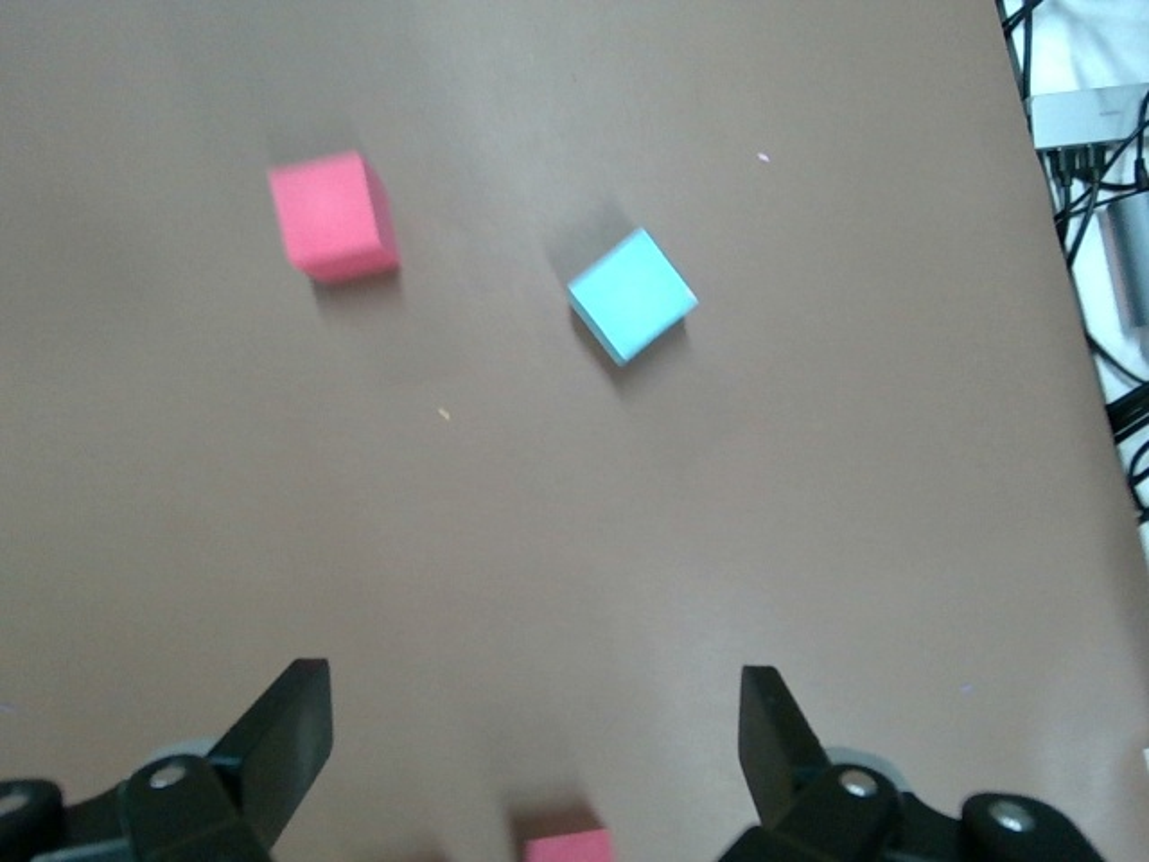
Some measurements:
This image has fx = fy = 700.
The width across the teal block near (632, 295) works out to 6 cm.
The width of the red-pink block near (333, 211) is 7 cm.
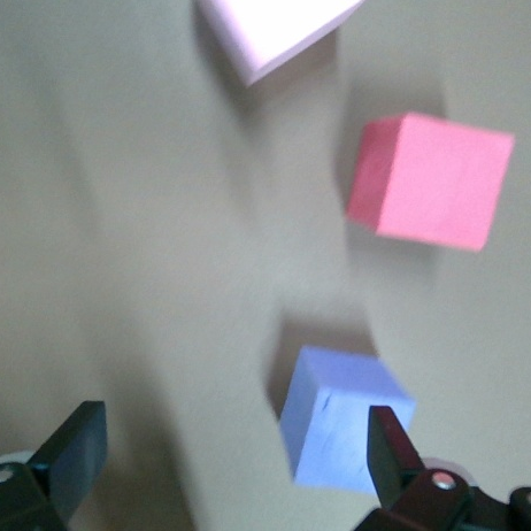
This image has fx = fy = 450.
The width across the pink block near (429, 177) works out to 8 cm.
